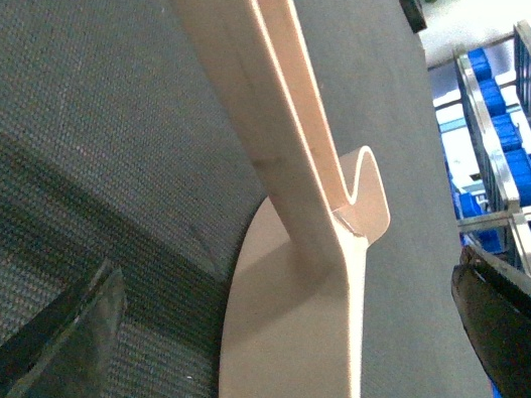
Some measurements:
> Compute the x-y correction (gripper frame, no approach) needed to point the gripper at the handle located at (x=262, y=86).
0.6 cm to the left, 4.2 cm up.
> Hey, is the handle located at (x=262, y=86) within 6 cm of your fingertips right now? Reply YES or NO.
YES.
